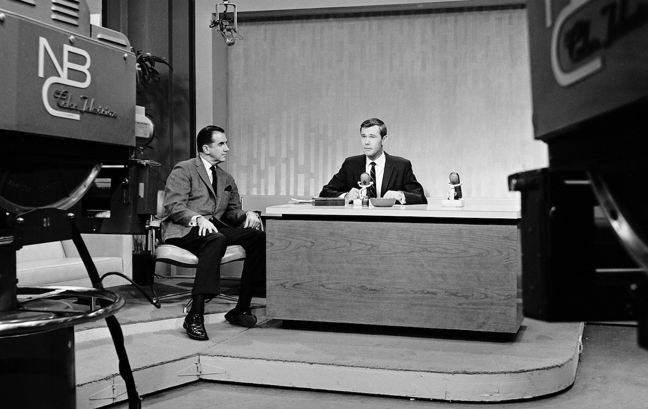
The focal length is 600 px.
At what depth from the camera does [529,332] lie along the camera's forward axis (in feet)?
10.7

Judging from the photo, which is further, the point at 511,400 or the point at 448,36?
the point at 448,36

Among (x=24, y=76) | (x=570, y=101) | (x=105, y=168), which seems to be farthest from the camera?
(x=105, y=168)

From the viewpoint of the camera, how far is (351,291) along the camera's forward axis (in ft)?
10.5

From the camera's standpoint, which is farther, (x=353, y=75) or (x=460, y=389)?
(x=353, y=75)

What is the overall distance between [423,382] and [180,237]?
68.4 inches

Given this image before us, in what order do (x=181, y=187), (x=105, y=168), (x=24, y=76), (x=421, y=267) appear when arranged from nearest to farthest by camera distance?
(x=24, y=76) → (x=105, y=168) → (x=421, y=267) → (x=181, y=187)

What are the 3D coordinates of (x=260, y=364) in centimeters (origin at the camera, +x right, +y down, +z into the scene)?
(-28, 72, 272)

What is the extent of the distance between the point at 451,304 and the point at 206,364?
124cm

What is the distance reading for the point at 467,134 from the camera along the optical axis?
5.05m

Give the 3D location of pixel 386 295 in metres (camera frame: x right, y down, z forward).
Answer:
(0.32, 0.47, 3.14)

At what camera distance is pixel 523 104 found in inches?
194

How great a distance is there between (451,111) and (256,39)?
1.86 m

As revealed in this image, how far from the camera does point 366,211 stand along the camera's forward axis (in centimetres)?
319

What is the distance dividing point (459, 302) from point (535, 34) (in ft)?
7.60

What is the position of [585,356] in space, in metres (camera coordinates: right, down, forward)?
(1.43, 0.83, 3.30)

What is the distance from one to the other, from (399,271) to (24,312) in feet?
6.67

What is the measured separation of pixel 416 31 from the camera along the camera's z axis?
512cm

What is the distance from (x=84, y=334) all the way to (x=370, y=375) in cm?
145

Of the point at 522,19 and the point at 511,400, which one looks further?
the point at 522,19

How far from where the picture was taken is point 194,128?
530 centimetres

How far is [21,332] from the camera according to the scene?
3.83 feet

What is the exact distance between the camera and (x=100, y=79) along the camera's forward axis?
134 centimetres
